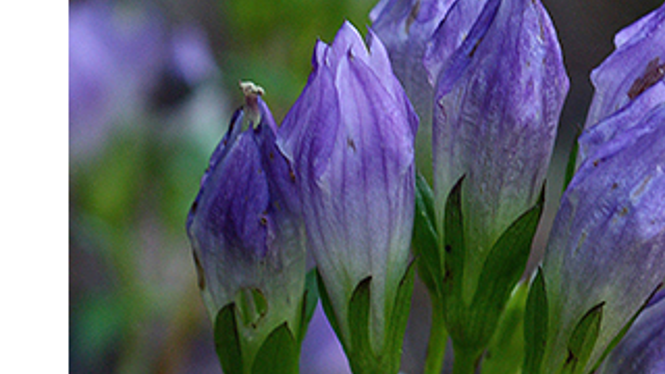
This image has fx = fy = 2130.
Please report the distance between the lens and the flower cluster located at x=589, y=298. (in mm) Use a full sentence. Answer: The flower cluster located at x=589, y=298 sits 218 millimeters from the camera.
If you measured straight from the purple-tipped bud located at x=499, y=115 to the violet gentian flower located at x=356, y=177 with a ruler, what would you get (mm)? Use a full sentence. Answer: A straight line from the purple-tipped bud located at x=499, y=115 to the violet gentian flower located at x=356, y=177 would be 16 millimeters long.
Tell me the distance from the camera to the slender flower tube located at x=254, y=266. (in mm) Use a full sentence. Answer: The distance between the lens and the slender flower tube located at x=254, y=266 is 219 millimeters.
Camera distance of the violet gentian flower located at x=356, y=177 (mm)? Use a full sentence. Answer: The range from the camera to the violet gentian flower located at x=356, y=177 is 215 millimeters.
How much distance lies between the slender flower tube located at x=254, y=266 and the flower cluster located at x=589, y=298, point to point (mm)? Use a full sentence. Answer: The Euclidean distance from the slender flower tube located at x=254, y=266 to the flower cluster located at x=589, y=298 measures 34 millimeters.
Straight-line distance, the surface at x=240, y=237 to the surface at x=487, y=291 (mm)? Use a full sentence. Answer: The surface at x=240, y=237 and the surface at x=487, y=291 sit about 26 millimeters from each other.
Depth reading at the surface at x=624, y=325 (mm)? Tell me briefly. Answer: The depth at the surface at x=624, y=325 is 222 millimeters.
